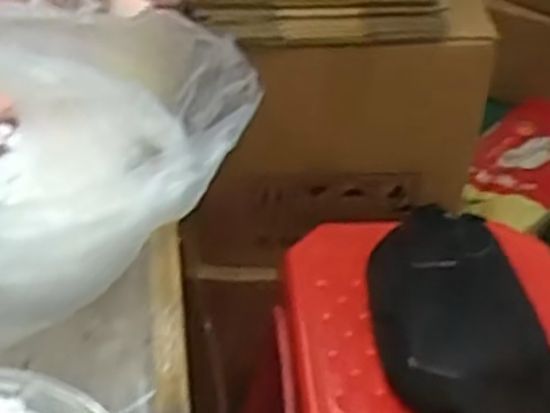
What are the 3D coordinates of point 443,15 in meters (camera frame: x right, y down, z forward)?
(0.169, -0.192, 0.810)

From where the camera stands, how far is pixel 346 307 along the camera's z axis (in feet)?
2.646

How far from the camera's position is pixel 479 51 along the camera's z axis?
33.31 inches

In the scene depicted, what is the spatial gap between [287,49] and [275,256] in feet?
1.005

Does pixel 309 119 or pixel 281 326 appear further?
pixel 309 119

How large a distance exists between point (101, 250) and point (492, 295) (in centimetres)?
38.5

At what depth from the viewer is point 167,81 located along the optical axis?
23.90 inches

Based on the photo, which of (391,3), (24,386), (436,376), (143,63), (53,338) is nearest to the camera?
(24,386)

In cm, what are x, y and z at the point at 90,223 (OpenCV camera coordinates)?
(-11.2, 1.0, 50.4)

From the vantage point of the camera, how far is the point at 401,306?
74.7 cm

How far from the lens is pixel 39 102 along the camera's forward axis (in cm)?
61.7

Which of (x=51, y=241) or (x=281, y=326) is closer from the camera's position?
(x=51, y=241)

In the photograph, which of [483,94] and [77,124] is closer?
[77,124]

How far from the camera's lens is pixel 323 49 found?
0.813 m

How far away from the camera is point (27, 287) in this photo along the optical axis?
49.6 cm

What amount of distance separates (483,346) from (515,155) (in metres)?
0.963

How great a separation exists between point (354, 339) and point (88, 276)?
338mm

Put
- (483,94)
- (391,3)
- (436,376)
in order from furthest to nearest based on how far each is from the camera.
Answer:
(483,94), (391,3), (436,376)

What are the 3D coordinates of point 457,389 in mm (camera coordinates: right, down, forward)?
(149, 147, 684)

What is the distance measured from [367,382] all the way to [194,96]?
0.311m

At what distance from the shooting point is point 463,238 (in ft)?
2.574

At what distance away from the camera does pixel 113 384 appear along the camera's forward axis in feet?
1.744

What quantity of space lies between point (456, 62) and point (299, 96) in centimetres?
17.5
